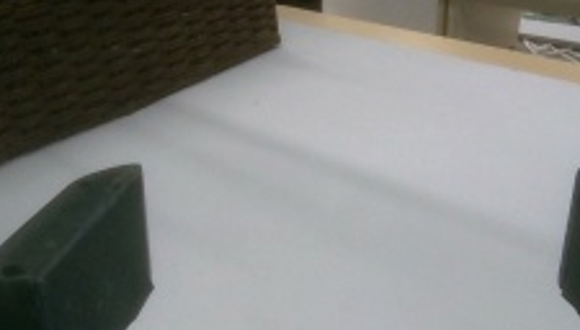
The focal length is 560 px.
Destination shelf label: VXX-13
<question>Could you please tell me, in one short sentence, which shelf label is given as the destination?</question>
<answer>The destination shelf label is VXX-13.</answer>
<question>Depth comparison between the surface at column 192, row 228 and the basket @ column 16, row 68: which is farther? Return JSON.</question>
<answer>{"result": "basket @ column 16, row 68"}</answer>
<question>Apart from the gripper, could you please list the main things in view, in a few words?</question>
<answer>Brown woven basket, white surface with wooden edge</answer>
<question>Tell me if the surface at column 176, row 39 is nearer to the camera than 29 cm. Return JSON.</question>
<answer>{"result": false}</answer>
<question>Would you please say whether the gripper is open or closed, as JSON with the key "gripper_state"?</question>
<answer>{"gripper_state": "open"}</answer>
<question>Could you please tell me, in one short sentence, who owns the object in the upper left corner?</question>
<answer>I'm sorry, but I can't tell who owns it from the photo.</answer>
